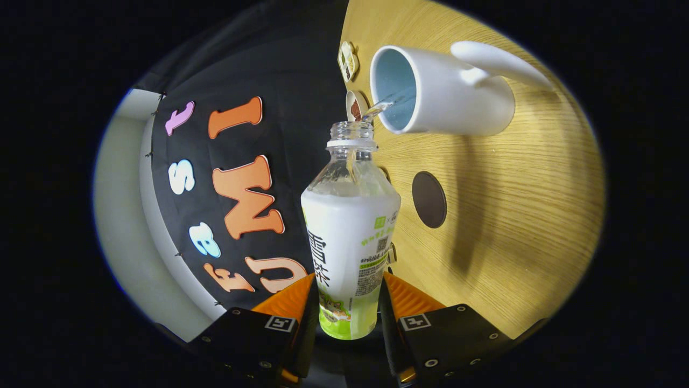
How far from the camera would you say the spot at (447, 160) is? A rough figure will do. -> Approx. 23cm.
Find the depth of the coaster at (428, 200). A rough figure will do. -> Approx. 30cm.
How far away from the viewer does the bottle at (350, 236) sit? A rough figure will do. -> Approx. 8cm.
